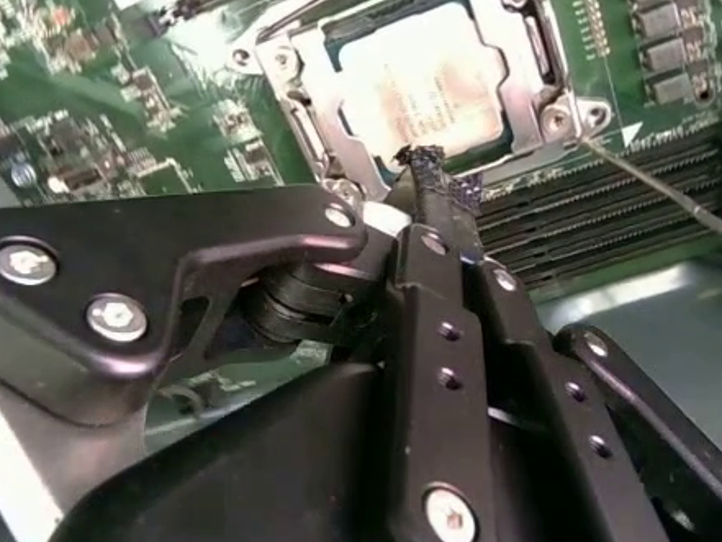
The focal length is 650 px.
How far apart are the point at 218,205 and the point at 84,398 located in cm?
3.9

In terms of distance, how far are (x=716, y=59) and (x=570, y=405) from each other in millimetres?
146

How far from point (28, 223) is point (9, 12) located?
14.8 centimetres

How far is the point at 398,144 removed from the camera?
197 millimetres

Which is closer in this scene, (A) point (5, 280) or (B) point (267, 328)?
(A) point (5, 280)

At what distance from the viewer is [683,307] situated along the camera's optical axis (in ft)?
0.695

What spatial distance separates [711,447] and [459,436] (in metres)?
0.054

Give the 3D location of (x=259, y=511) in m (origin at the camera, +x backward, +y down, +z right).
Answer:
(-0.063, 0.023, -0.010)

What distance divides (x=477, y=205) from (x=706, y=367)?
0.093m

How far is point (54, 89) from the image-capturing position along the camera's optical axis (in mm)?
203

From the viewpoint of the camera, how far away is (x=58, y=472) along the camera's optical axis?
6.7 centimetres

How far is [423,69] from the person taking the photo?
0.184 metres

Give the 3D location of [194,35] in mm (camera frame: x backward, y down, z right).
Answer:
(-190, -70, -49)

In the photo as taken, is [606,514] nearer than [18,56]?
Yes

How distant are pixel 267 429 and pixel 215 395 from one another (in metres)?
0.202

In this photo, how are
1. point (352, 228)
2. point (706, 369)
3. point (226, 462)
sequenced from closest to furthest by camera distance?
point (226, 462)
point (352, 228)
point (706, 369)

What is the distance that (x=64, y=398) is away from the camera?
2.74 inches

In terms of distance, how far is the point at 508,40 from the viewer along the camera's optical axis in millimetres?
178

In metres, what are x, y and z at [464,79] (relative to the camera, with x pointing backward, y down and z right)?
(-0.185, -0.055, 0.030)

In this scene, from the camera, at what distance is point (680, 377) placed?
0.189 metres

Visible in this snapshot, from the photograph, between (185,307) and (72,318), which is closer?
(72,318)

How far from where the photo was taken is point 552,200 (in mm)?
211

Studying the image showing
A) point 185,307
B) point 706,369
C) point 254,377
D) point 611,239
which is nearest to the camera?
point 185,307
